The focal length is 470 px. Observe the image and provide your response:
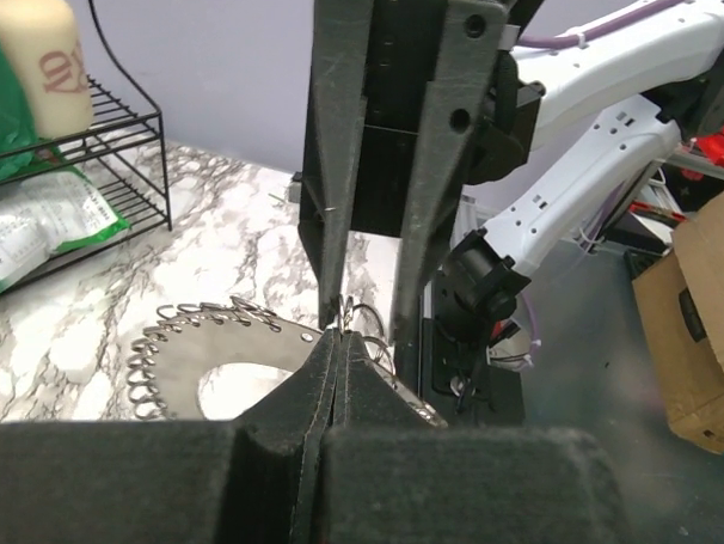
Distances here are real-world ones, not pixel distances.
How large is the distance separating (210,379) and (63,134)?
0.286m

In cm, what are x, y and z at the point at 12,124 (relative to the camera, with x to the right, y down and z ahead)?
(-31.0, -13.0, 41.3)

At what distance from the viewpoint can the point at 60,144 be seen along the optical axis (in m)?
0.457

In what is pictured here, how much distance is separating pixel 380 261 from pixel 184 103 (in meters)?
0.406

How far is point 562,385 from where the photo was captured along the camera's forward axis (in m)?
0.590

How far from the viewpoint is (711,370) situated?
1.747ft

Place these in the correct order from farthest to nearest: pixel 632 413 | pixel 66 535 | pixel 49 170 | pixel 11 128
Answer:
pixel 632 413 > pixel 49 170 > pixel 11 128 > pixel 66 535

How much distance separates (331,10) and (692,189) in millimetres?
1431

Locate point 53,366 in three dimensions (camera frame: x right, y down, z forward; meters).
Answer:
(-0.303, 0.093, 0.453)

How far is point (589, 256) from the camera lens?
80.1 centimetres

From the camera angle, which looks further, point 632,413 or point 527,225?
point 632,413

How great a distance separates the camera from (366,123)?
19.0cm

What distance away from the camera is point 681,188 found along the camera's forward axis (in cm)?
129.9

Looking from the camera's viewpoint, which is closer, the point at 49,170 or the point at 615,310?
the point at 49,170

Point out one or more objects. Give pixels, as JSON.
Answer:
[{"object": "keyring", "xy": [182, 336]}]

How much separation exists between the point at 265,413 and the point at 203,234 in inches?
22.86

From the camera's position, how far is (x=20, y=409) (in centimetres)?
41.9

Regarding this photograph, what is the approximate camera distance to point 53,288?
20.22 inches
